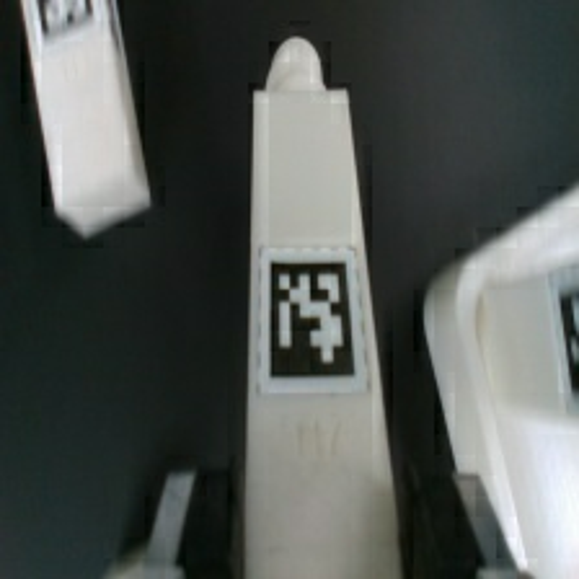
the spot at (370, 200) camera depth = 20.4 cm
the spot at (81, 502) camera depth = 18.0 cm
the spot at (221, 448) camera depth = 18.8 cm
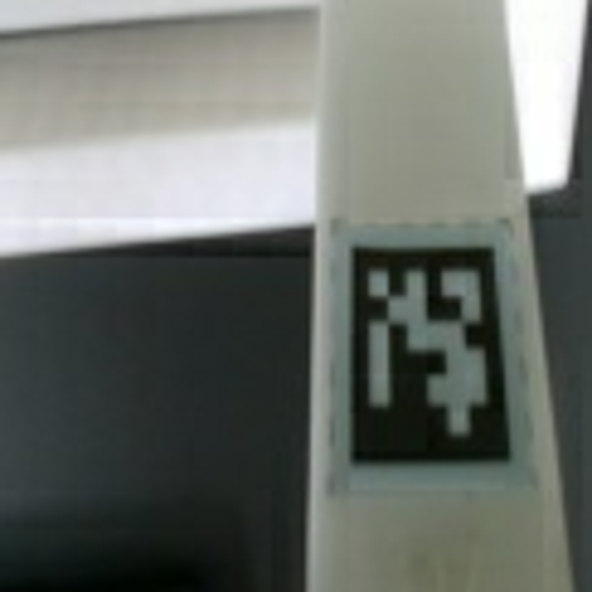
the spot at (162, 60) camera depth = 22.0 cm
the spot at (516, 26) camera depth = 18.8 cm
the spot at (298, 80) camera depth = 20.9 cm
